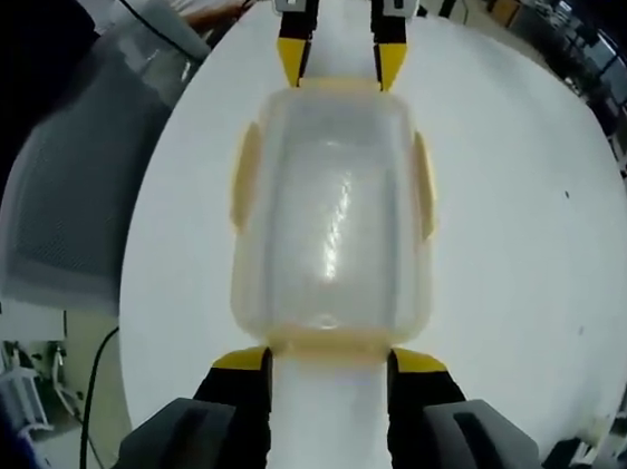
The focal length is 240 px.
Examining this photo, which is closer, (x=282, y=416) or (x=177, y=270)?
(x=282, y=416)

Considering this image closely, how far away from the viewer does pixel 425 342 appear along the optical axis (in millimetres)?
166

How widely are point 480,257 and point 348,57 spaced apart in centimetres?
29.8

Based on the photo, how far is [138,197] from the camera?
0.216 m

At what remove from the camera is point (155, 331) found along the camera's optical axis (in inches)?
7.02

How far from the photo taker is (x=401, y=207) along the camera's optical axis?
0.196 metres

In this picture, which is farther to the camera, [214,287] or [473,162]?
[473,162]

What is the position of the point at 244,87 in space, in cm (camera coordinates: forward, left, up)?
(24.7, 8.8, 18.6)

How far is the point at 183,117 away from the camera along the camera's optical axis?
242 mm

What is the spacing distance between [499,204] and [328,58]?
28.0cm

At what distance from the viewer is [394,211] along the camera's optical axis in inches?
7.68

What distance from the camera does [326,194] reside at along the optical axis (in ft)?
0.663

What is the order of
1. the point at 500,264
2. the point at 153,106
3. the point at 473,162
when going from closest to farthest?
1. the point at 500,264
2. the point at 473,162
3. the point at 153,106

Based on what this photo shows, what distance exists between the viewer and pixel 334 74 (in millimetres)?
245

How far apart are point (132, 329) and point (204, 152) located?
0.205 metres

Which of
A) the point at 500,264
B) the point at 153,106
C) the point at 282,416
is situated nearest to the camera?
the point at 282,416

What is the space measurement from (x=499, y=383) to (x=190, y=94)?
1.685ft

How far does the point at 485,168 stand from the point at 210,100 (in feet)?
1.112

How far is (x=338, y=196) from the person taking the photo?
0.201 metres

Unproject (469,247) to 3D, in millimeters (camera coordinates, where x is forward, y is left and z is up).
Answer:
(184, -144, -11)

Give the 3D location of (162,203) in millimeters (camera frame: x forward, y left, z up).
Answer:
(211, 160, 35)

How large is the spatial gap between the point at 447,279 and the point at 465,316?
0.132ft

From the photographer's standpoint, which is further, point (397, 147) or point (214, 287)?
point (397, 147)
